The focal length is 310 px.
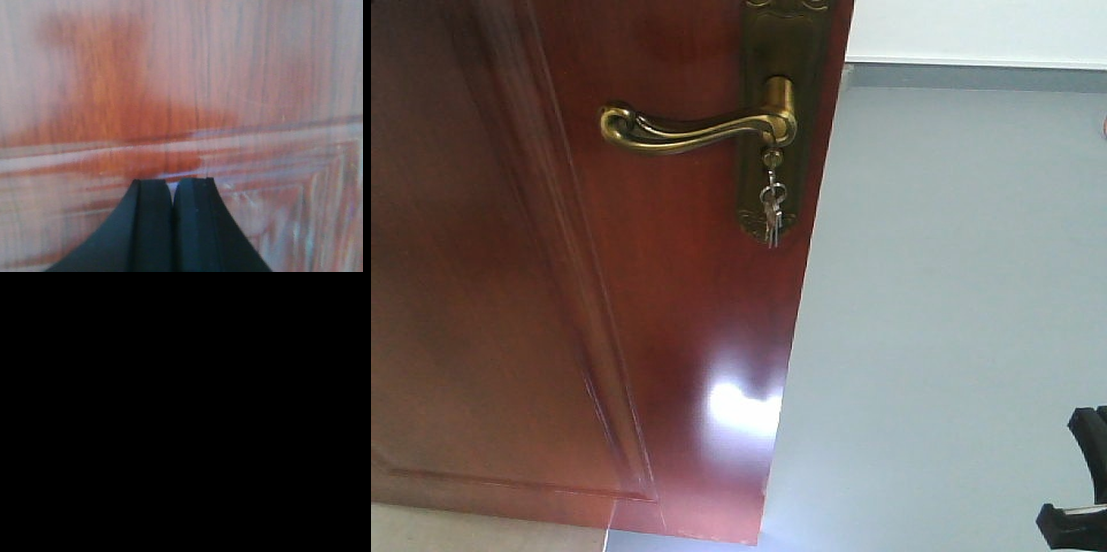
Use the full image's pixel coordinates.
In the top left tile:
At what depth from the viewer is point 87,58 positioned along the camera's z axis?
11.2cm

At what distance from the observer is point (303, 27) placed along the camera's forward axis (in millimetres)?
123

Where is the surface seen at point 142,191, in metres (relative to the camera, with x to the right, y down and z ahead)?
(-0.013, 0.018, 0.103)

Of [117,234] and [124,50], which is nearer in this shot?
[117,234]

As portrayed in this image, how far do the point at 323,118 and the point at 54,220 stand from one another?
0.118m

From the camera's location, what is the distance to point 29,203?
0.123 m

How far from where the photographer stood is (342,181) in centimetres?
14.6

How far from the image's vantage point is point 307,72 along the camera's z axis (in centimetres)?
12.9

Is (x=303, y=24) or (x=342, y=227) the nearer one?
(x=303, y=24)

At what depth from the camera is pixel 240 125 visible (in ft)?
0.426

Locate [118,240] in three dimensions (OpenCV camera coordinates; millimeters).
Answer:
(-15, 25, 77)

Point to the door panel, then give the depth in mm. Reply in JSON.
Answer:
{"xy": [179, 77], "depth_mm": 119}

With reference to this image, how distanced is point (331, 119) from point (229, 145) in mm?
45

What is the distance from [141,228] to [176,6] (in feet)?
0.251

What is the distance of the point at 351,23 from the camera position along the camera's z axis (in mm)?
126

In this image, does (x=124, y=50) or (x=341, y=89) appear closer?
(x=124, y=50)

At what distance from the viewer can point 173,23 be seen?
0.370 feet
